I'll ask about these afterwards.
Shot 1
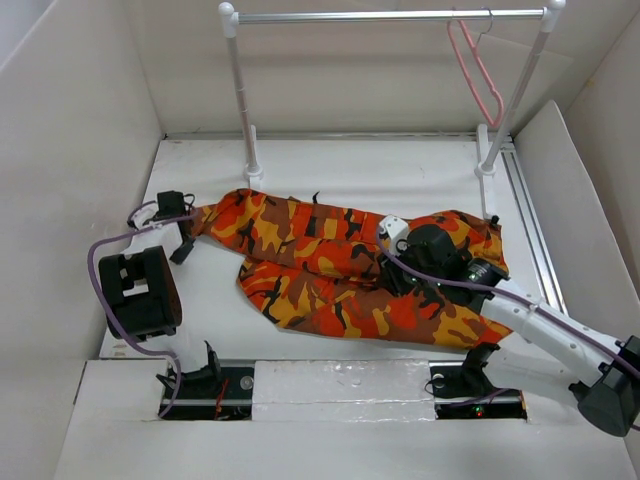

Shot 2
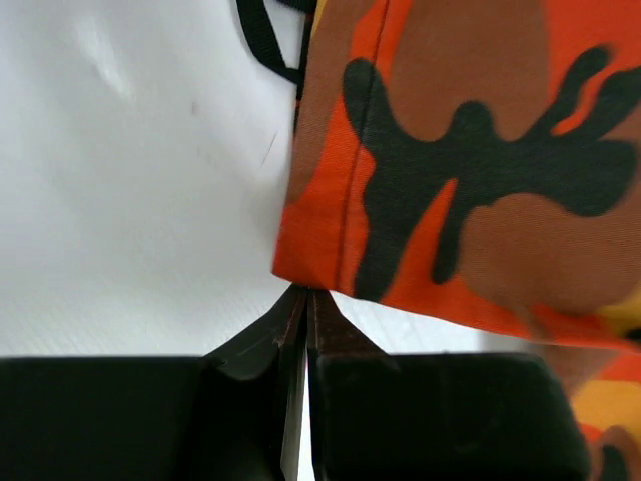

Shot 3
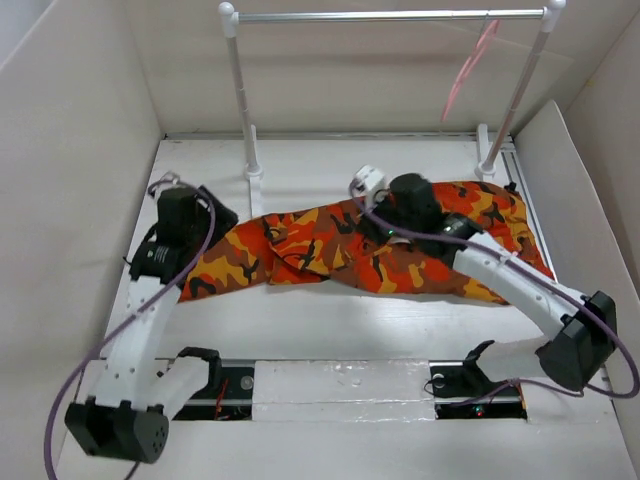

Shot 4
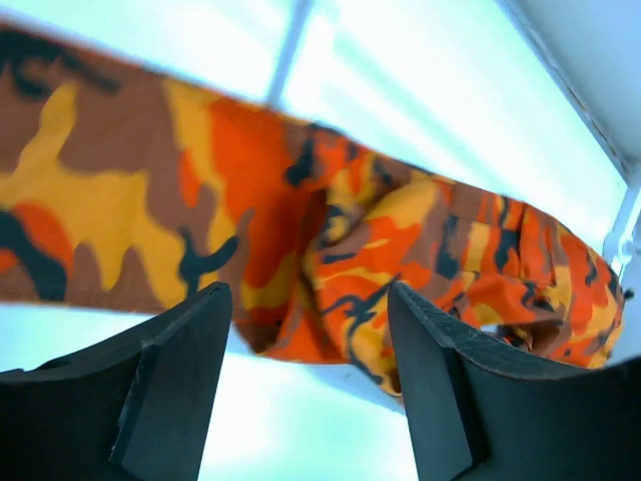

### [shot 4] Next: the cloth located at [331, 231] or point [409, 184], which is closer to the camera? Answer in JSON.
{"result": "cloth located at [331, 231]"}

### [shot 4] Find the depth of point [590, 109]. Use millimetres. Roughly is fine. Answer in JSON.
{"result_mm": 617}

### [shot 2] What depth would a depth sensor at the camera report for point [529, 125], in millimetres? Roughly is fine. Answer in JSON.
{"result_mm": 146}

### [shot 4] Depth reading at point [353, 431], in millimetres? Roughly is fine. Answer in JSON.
{"result_mm": 431}

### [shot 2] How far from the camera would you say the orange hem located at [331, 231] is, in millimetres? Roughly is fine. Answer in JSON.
{"result_mm": 154}

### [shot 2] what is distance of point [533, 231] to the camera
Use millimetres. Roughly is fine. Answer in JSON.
{"result_mm": 154}

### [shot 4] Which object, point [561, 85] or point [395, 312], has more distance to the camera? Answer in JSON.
{"result": "point [561, 85]"}

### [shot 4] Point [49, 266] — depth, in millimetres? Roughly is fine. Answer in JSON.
{"result_mm": 268}

